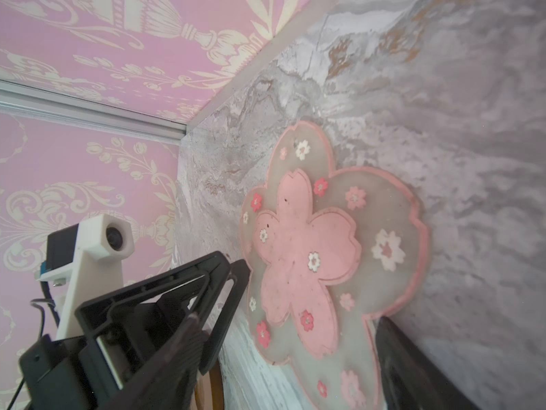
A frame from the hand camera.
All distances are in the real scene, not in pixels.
What distance is there between the point at (128, 354) and the point at (158, 75)?
I get 30.8 centimeters.

What distance is there between the point at (120, 375) and the point at (404, 176)?
I get 16.0 centimeters.

What distance is there between the point at (416, 29) and the point at (98, 16)?
I get 27.1 centimeters.

Does the point at (257, 156) sit beyond the 50 centimeters mark from the camera? Yes or no?
No.

